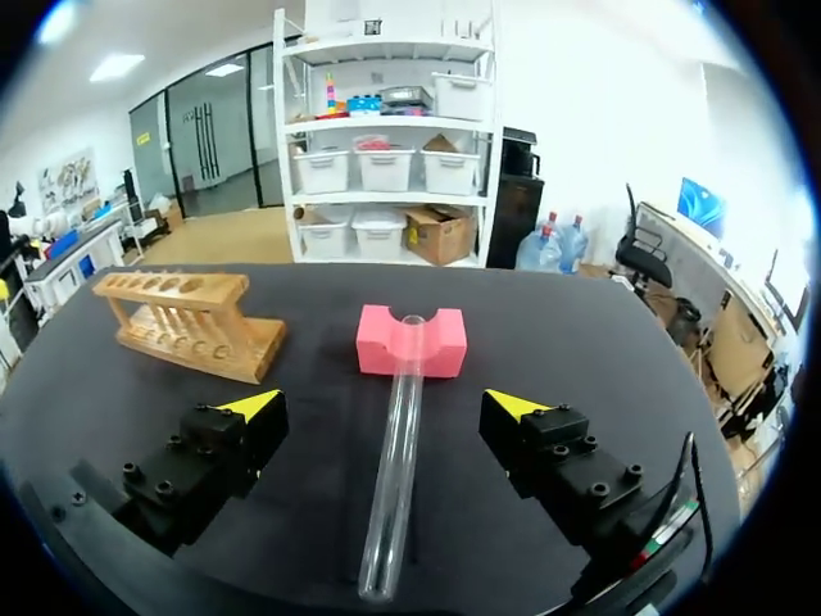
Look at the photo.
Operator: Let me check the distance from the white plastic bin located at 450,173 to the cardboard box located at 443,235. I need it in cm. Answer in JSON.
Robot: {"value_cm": 34.1}
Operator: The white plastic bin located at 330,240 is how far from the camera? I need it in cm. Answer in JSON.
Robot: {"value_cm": 153.7}
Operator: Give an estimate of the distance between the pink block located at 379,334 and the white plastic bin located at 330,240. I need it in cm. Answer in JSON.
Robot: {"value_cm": 143.3}
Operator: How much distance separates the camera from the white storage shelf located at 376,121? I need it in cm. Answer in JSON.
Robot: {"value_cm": 112.8}
